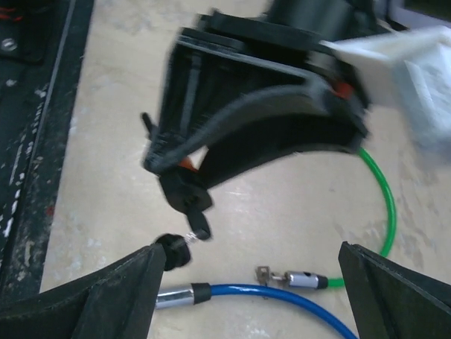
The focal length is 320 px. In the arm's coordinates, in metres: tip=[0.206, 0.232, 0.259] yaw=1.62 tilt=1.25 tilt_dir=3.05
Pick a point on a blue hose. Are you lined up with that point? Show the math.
Blue hose: at (221, 290)
Spot straight below the gripper: (165, 289)
Gap right in the image ≈ 0.059 m
Gap up in the image ≈ 0.000 m
Image right, in the arm's axes = (cos(yaw), sin(yaw)) = (cos(1.62), sin(1.62)) = (-0.049, 0.999)
Image up, in the arm's axes = (-sin(yaw), cos(yaw)) = (-0.999, -0.049)
Move = gap right × image right + gap up × image up = 0.059 × (-0.049, 0.999) + 0.000 × (-0.999, -0.049) = (-0.003, 0.059) m
Goal = tip + move = (0.206, 0.232) + (-0.003, 0.059) = (0.203, 0.291) m
Distance to move = √((-0.003)² + 0.059²) = 0.059 m
Lined up (within 0.02 m)? 0.059 ≥ 0.02, so no
